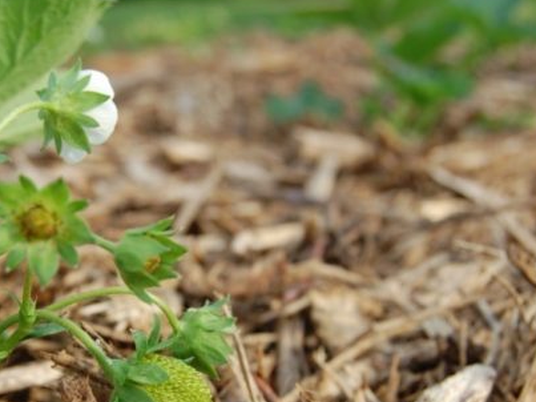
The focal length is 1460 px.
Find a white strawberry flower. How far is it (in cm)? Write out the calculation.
Position in the image: (96, 115)
Edge pixels: (77, 161), (105, 75)
Apparent size = √((105 − 77)² + (161 − 75)²) = 90 px
True size ≈ 1.8 cm
Distance = focal length × true size / apparent size = 1460 × 1.8 / 90 = 29.2 cm
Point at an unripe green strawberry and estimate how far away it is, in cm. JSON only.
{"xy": [174, 398], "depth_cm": 30.3}
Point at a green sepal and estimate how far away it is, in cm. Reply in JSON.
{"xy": [36, 226], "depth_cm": 28.2}
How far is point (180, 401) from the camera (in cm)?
30.3
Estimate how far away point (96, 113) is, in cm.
29.4
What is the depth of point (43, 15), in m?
0.351
